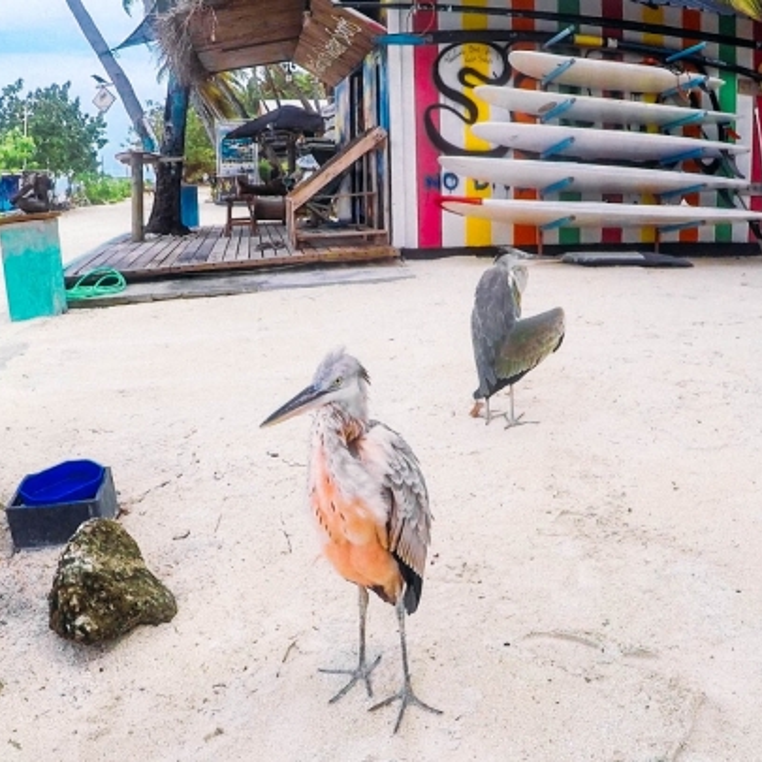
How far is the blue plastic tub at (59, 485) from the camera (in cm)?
318.9
